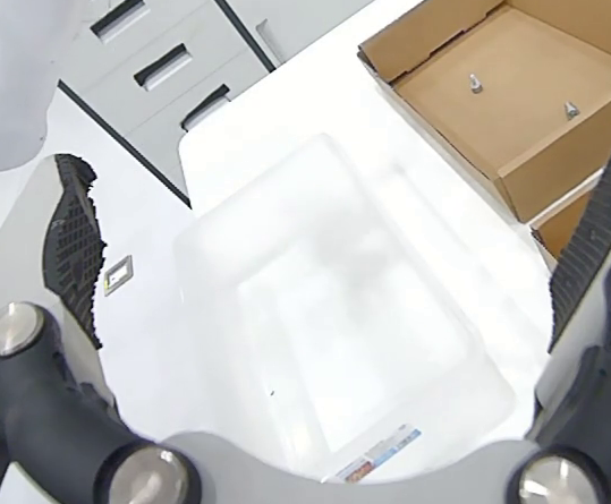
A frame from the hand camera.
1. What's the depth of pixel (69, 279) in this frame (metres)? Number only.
0.098
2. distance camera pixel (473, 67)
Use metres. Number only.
0.628
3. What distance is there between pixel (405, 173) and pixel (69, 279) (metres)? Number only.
0.523
